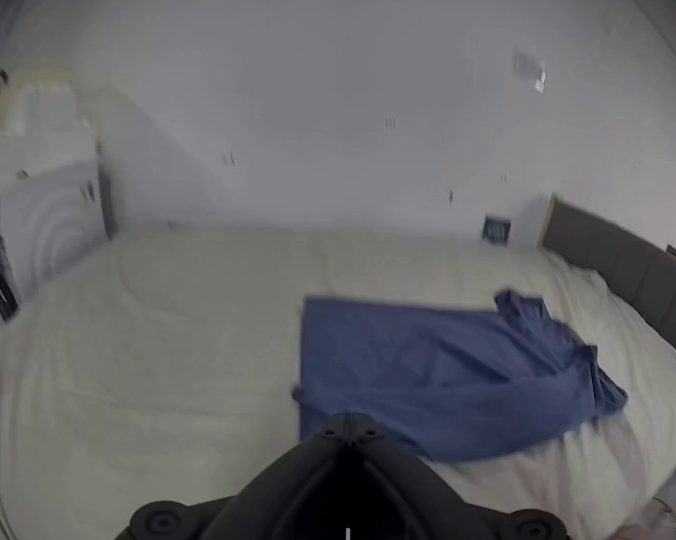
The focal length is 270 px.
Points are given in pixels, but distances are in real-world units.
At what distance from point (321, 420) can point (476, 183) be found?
4.049ft

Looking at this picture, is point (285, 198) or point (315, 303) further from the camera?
point (285, 198)

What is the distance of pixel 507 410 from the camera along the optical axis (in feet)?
0.98

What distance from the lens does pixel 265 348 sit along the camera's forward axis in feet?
1.31

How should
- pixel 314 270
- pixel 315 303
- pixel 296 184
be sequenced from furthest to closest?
pixel 296 184, pixel 314 270, pixel 315 303

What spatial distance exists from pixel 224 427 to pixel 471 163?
1.31 metres

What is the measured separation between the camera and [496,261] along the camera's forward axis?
0.90 m

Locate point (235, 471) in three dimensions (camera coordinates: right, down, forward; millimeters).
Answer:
(-113, 209, 220)

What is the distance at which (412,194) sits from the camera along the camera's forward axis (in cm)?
114.3

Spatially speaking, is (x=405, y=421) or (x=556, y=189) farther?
(x=556, y=189)

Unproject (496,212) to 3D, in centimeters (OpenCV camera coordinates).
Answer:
(79.4, -31.1, 120.3)

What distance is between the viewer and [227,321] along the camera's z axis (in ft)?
1.47

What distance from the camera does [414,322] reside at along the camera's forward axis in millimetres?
468

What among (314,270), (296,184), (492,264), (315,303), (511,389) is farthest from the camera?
(296,184)

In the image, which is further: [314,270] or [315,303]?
[314,270]

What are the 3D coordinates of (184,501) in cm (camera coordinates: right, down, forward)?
(-16.3, 22.6, 17.5)

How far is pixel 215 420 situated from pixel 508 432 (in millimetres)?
382

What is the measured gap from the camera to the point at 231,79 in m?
0.88

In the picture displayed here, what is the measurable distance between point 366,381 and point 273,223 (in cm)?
92.3

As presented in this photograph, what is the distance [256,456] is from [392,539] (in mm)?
246

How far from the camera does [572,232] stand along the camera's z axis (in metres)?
0.96

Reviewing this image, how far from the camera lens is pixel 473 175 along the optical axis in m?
1.12

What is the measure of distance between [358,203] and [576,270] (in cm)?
102.2
